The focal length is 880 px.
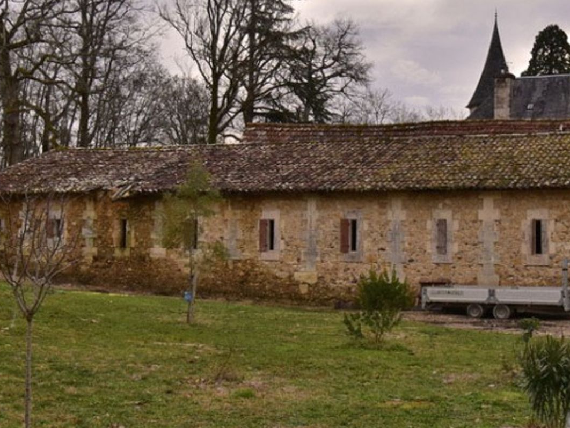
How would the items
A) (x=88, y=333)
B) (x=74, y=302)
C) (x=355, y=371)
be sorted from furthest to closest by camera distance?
1. (x=74, y=302)
2. (x=88, y=333)
3. (x=355, y=371)

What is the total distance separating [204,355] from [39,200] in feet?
48.5

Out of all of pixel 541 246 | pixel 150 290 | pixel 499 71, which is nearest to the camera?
pixel 541 246

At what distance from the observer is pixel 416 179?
2347cm

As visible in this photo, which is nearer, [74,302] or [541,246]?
[74,302]

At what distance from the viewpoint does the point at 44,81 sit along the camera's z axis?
32.0 meters

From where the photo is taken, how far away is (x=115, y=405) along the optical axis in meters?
9.84

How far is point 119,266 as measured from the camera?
2695 centimetres

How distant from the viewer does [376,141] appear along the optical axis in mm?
27640

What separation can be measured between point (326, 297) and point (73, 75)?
1721 cm

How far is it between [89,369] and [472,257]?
13.5m

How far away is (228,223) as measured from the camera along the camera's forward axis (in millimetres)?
25791

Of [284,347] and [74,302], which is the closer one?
[284,347]

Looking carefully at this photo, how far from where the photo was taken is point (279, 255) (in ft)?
82.4

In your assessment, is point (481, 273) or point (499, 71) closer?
point (481, 273)

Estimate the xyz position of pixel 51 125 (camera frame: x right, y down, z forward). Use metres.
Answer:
(-9.14, -3.49, 35.41)

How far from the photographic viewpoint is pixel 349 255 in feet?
79.6

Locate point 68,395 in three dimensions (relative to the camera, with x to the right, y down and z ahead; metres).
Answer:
(-2.41, 2.03, 10.20)

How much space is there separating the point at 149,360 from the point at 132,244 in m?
14.4

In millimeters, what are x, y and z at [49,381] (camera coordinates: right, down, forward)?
(-2778, 1981, 10825)

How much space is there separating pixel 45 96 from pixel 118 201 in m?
16.0

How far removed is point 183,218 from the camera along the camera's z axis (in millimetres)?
18302

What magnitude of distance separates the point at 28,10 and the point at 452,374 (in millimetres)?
26997
